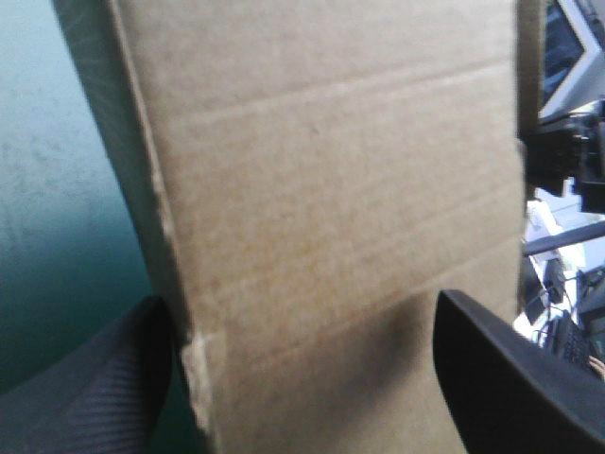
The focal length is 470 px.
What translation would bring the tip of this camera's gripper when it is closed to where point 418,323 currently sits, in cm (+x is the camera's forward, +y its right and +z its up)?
(0.7, 3.1, -0.1)

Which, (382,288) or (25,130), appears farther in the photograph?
(25,130)

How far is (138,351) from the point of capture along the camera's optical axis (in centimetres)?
9.7

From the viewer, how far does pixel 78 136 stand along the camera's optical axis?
1.207ft

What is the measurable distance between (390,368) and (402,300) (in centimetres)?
1.9

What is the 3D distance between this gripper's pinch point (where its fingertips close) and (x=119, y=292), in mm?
258

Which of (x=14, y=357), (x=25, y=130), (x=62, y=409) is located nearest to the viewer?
(x=62, y=409)

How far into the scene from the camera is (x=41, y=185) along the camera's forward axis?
1.085ft

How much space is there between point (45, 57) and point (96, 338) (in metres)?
0.355

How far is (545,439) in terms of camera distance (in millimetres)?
70

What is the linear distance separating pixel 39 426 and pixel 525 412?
0.073 metres

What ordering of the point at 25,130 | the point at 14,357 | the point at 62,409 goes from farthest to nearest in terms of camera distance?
1. the point at 25,130
2. the point at 14,357
3. the point at 62,409

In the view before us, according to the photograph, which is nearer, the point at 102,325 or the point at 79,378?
the point at 79,378

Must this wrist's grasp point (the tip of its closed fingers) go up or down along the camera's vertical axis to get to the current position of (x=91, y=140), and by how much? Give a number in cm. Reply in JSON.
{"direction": "up", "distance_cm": 8.2}

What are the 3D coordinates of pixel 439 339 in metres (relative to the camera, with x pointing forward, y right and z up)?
(0.116, 0.034, -0.033)

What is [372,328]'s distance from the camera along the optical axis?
11.9 cm

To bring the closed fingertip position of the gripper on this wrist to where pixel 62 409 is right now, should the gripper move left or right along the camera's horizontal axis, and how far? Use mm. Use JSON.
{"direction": "left", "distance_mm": 36}

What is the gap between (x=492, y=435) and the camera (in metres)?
0.089

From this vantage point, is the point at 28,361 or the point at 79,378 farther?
the point at 28,361

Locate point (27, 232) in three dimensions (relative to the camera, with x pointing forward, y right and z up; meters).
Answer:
(0.312, -0.179, -0.019)

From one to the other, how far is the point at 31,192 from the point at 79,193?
3.2 cm

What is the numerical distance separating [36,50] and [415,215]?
366mm

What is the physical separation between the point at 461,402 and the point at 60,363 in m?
0.082

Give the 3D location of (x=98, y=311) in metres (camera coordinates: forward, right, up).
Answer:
(0.324, -0.138, -0.074)

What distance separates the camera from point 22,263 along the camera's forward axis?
0.302 meters

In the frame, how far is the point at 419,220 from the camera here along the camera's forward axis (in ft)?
0.401

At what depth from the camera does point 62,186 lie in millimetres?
342
